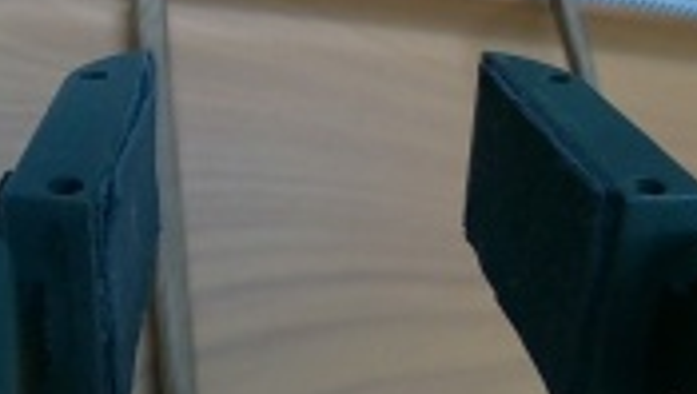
Input: Determine whether the surface at x=384, y=200 is located at a distance greater than 300 millimeters from the camera. (yes/no)
Output: no
Input: The surface at x=272, y=97 closer than 300 millimeters to the lens? (yes/no)
Output: yes
Input: The surface at x=683, y=61 closer than the surface at x=272, y=376? (yes/no)
Output: no
Input: What is the depth value of the surface at x=539, y=272? [millimetres] Tell me briefly.
Output: It's roughly 91 millimeters from the lens.
Input: What is the distance between the camera and the surface at x=360, y=77? [millimetres] Tell me briefly.
Output: I'd say 187 millimeters.
Input: Between the surface at x=683, y=61 and the surface at x=408, y=280, how far is it? [millimetres] Tell me briefly.
Output: The distance is about 112 millimeters.
Input: Work out how far the surface at x=539, y=272 is from the surface at x=384, y=200. [millimetres] Tell me briefly.
Output: Estimated: 89 millimeters.
